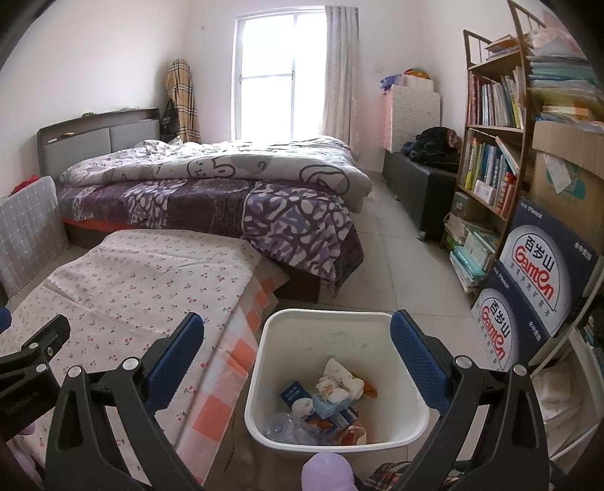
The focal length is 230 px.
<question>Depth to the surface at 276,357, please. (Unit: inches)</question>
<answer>14.5 inches</answer>
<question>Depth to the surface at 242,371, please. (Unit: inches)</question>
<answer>12.0 inches</answer>
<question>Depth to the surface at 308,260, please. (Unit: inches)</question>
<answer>22.6 inches</answer>
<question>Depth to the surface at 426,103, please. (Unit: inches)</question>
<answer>58.8 inches</answer>
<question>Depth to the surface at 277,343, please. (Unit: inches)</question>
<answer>14.4 inches</answer>
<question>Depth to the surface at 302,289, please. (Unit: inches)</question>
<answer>29.2 inches</answer>
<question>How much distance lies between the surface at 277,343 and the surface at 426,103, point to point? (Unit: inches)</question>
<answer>84.8 inches</answer>
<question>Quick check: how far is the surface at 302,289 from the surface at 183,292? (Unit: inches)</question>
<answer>16.6 inches</answer>
